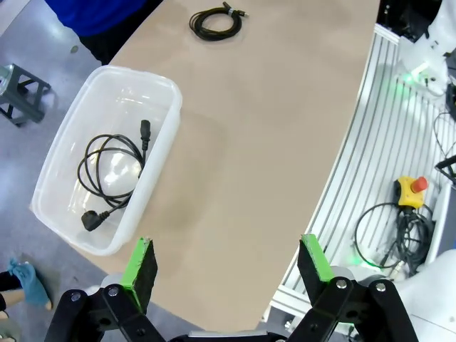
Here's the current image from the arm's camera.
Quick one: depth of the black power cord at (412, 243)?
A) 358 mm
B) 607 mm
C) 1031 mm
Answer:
B)
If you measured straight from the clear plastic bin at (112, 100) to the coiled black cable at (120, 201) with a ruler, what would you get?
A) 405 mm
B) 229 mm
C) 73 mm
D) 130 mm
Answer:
B)
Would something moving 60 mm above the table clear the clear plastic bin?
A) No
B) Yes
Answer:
A)
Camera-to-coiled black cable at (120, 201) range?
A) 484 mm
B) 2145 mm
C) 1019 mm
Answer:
A)
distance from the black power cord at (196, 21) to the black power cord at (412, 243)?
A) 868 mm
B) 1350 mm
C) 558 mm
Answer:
A)
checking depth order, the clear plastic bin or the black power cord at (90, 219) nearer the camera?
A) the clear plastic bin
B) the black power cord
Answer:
B)
